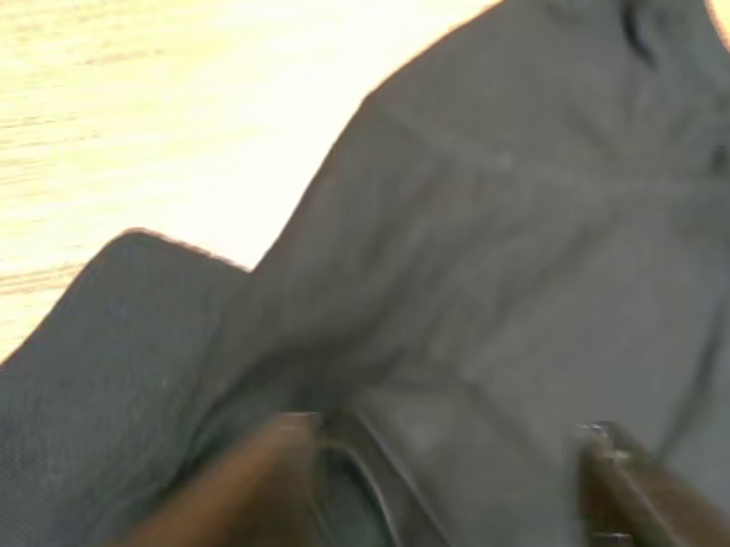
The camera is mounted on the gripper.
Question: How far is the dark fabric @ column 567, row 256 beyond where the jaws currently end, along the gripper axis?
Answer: About 14.0 centimetres.

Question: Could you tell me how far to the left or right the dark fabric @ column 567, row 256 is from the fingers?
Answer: Something like 4.9 centimetres to the right.

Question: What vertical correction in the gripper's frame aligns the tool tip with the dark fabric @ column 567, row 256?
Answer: Go 3.9 centimetres down.

